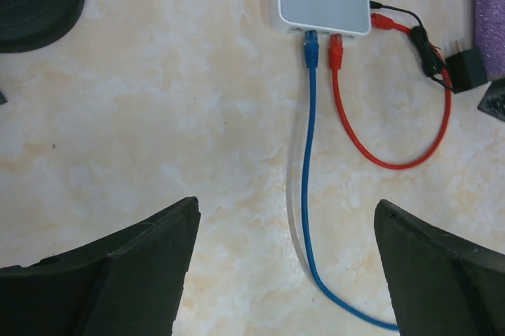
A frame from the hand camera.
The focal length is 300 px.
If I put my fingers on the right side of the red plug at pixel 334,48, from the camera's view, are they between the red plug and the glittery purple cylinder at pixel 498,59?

yes

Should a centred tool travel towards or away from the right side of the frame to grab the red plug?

towards

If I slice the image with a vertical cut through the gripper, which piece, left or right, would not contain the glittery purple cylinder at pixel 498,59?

left

